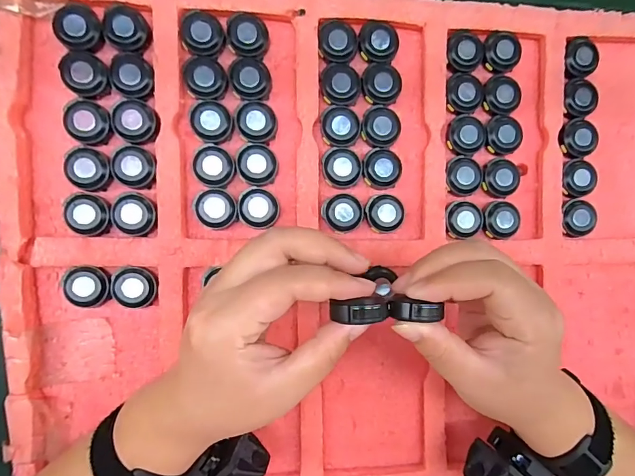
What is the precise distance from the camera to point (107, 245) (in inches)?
11.98

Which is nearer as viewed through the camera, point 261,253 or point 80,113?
point 261,253

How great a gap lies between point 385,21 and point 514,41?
10.2 centimetres

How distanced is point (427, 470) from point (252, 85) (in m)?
0.32

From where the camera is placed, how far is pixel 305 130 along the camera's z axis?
31.4 centimetres

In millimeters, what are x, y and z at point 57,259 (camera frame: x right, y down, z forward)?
(-176, 16, 301)

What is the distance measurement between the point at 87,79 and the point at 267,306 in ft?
0.75

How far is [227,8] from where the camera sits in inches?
12.44

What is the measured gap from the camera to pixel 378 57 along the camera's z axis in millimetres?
319

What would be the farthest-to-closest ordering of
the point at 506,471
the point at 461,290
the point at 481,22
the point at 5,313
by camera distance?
the point at 481,22 > the point at 5,313 > the point at 506,471 > the point at 461,290

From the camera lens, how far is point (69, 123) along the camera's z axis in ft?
1.01

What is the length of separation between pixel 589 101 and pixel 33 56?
1.353 feet

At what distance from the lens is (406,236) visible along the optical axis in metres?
0.32

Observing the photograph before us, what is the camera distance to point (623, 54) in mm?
332

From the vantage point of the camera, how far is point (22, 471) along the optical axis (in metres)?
0.29

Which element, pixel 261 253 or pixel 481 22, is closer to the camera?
pixel 261 253

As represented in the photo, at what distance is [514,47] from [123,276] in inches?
13.32

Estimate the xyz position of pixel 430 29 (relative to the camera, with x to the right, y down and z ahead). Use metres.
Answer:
(0.087, -0.157, 0.320)

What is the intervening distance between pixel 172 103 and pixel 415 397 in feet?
0.94

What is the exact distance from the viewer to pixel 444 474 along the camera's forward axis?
301 mm

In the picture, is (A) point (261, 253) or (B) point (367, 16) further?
(B) point (367, 16)

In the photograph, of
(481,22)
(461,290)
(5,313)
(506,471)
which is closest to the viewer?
(461,290)

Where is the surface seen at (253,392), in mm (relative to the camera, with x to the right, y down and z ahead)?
(-29, 73, 192)
